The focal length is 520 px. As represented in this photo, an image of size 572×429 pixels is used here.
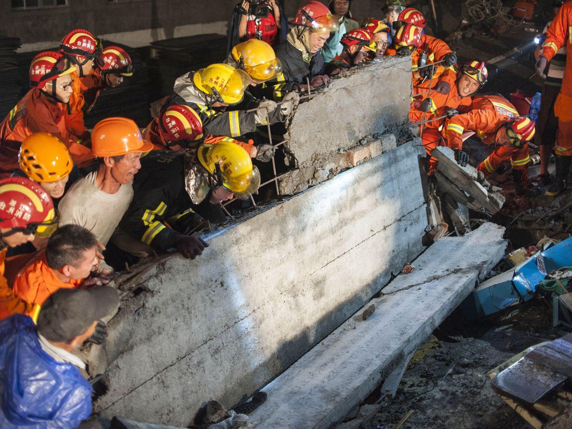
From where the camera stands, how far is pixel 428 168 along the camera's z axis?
675 centimetres

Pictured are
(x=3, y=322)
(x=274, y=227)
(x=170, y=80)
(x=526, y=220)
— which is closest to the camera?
(x=3, y=322)

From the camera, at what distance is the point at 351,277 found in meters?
5.64

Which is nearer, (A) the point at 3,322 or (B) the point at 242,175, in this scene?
(A) the point at 3,322

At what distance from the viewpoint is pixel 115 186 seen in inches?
159

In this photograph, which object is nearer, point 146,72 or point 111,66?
point 111,66

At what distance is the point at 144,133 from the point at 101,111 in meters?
5.42

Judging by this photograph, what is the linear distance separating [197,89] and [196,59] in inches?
253

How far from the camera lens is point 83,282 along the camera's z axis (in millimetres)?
3546

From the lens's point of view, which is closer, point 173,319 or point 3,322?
point 3,322

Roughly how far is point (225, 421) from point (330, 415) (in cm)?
85

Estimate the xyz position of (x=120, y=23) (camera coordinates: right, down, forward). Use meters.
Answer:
(-3.66, -4.22, 11.47)

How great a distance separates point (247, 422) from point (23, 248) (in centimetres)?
224

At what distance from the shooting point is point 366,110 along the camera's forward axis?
597 cm

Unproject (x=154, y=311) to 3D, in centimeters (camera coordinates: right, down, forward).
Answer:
(-94, 70, 374)

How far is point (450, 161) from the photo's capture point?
645cm

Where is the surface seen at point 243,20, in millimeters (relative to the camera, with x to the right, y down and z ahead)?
(-522, -2368, 6365)

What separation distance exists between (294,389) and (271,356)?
0.44 meters

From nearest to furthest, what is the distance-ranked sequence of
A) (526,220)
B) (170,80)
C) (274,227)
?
(274,227), (526,220), (170,80)

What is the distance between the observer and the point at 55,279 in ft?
10.7

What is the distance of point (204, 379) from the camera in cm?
411

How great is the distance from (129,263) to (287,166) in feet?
6.13

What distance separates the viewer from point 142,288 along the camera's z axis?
3.66 meters
